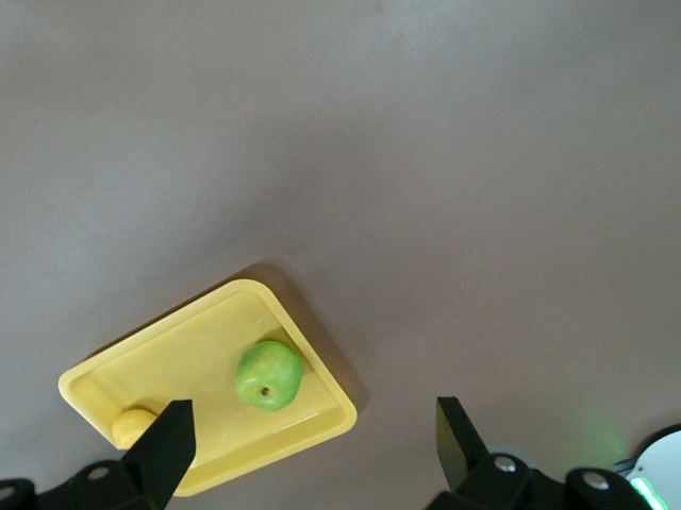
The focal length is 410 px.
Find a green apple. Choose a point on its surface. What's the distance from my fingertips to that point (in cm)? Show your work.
Where the fingertips would meet: at (316, 406), depth: about 16.4 cm
Green apple: at (270, 369), depth: about 48.2 cm
Forward = object depth - fingertip depth = 48.2 - 16.4 = 31.8 cm
Right of the fingertips: about -7.4 cm
Down from the fingertips: about 7.2 cm
Distance = sqrt(forward^2 + right^2 + down^2) = sqrt(31.8^2 + (-7.4)^2 + 7.2^2) = 33.4 cm
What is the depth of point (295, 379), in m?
0.49
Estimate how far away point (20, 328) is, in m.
0.54
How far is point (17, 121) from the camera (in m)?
0.43
